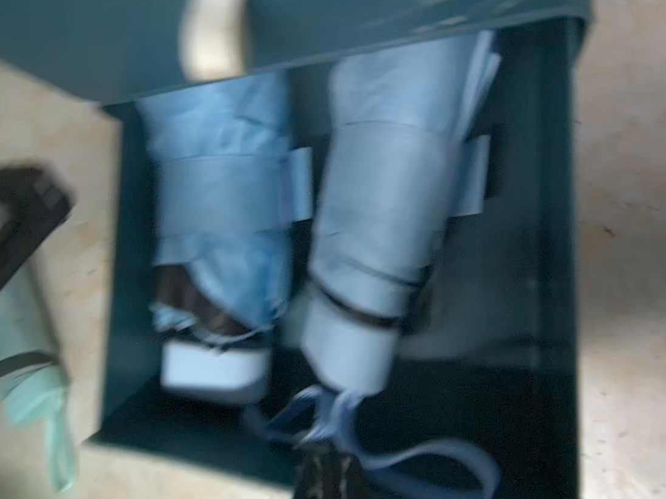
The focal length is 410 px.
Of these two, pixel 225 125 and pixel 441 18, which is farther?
pixel 225 125

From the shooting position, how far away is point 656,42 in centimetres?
23.2

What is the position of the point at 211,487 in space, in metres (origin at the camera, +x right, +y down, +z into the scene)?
(-0.088, 0.160, 0.292)

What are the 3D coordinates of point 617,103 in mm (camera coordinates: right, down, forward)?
(158, -76, 235)

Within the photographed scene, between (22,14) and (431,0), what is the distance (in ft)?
0.341

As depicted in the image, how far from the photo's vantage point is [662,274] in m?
0.220

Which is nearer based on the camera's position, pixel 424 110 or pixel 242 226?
pixel 424 110

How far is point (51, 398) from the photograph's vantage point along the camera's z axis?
343 millimetres

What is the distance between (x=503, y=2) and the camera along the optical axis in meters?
0.100

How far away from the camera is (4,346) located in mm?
329

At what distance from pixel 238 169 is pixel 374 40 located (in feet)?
0.264

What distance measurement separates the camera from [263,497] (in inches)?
10.94

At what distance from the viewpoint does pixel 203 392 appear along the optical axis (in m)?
0.177

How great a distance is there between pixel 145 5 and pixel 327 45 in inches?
1.91

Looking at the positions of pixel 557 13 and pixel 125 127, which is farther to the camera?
pixel 125 127

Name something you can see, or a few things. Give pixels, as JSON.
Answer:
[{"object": "strap", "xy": [457, 446]}]

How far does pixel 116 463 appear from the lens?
1.054 feet

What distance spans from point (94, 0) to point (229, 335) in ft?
0.392
